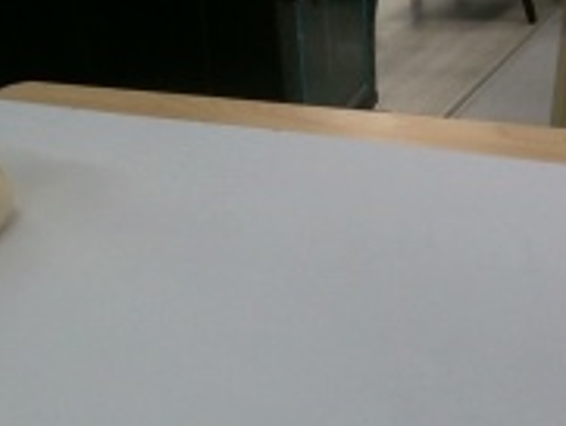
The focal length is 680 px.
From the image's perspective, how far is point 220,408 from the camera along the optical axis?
0.809ft

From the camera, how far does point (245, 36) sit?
5.247 ft

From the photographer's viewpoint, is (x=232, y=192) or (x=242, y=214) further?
(x=232, y=192)

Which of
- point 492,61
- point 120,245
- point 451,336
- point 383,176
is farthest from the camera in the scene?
point 492,61

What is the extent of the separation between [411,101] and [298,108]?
78.79 inches

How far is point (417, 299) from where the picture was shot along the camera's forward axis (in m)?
0.294

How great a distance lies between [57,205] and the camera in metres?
0.418

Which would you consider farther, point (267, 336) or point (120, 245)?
point (120, 245)

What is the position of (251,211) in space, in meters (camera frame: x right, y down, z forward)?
(-0.018, 0.000, 0.385)

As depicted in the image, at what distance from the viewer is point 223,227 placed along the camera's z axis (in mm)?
372

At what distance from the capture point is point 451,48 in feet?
9.964

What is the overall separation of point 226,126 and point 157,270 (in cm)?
19.1

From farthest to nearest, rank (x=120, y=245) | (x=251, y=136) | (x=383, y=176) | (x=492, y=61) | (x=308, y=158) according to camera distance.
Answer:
(x=492, y=61) > (x=251, y=136) > (x=308, y=158) > (x=383, y=176) > (x=120, y=245)

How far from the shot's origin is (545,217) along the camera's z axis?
1.122 ft

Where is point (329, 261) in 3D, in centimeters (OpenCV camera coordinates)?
(2.2, 2.4, 33.0)

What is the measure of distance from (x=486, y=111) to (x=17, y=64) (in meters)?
1.509

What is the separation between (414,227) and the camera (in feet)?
1.145

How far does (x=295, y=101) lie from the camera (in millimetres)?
1779

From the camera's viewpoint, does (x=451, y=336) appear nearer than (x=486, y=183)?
Yes

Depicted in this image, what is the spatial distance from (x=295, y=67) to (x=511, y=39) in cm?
166.0

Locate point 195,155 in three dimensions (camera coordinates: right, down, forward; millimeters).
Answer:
(-60, -39, 465)

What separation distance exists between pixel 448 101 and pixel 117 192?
218.4 cm

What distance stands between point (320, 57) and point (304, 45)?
0.122m
